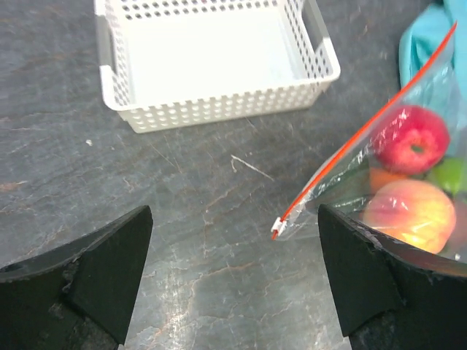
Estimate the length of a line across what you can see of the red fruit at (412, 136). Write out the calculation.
True size ≈ 7.6 cm
Edge pixels: (390, 170), (429, 111)
Apparent size = sqrt((429 - 390)^2 + (170 - 111)^2) = 71 px
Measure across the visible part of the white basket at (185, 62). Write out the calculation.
True size ≈ 29.8 cm
Edge pixels: (100, 66), (338, 66)
Apparent size = 338 - 100 = 238 px
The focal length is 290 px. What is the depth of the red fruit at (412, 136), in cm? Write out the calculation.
Distance = focal length * true size / apparent size = 290 * 7.6 / 71 = 31.0 cm
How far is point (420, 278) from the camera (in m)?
0.07
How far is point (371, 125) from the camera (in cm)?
27.2
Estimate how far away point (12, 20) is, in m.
0.45
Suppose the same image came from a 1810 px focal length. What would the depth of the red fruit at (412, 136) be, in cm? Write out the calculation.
Distance = focal length * true size / apparent size = 1810 * 7.6 / 71 = 193.7 cm
